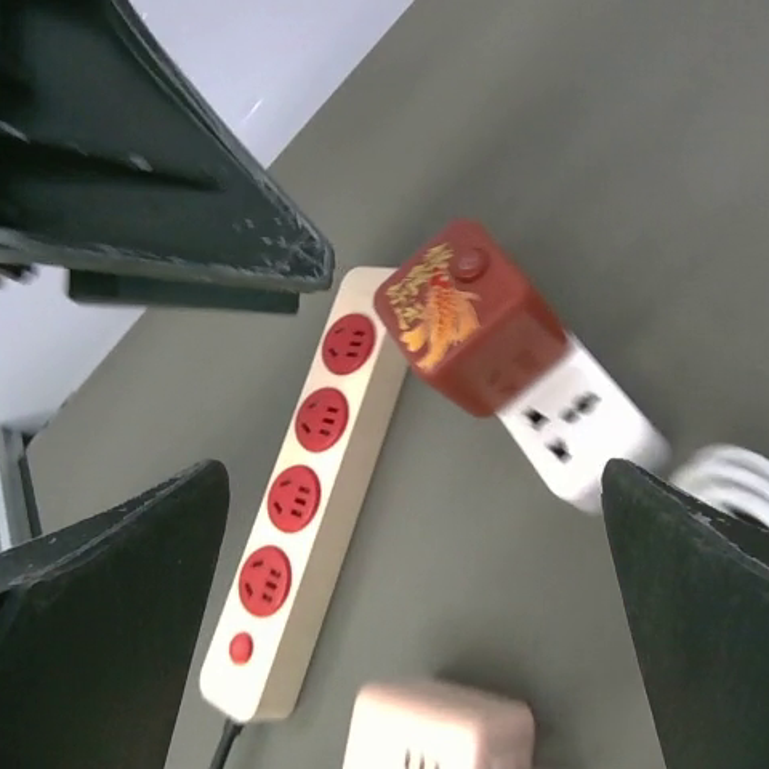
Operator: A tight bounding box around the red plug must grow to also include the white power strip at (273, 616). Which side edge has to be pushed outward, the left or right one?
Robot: Left
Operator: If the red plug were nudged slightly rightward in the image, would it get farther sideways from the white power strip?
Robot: Yes
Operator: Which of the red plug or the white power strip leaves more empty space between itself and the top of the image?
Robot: The white power strip
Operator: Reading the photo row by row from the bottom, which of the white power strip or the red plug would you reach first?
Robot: The white power strip
